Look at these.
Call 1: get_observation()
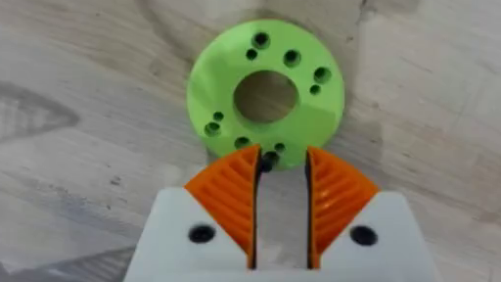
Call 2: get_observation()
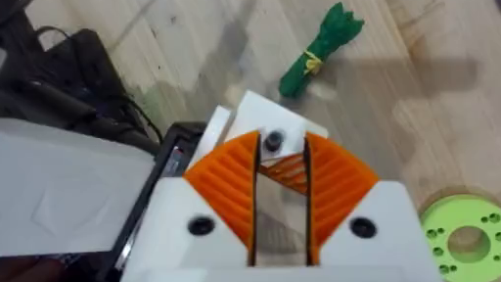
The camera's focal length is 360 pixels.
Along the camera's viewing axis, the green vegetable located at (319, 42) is 33.4 cm out.
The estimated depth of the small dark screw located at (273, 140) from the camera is 20.1 cm.
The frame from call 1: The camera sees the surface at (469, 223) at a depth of 25.2 cm.
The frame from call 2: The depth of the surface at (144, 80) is 40.8 cm.
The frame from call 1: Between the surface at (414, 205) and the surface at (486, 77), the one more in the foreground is the surface at (486, 77).
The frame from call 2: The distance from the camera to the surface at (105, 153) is 18.3 cm.
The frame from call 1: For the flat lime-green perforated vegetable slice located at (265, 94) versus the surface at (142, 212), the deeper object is the surface at (142, 212).
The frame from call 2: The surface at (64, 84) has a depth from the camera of 41.9 cm.
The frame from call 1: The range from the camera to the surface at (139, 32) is 20.5 cm.
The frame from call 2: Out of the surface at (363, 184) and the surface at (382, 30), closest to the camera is the surface at (363, 184).
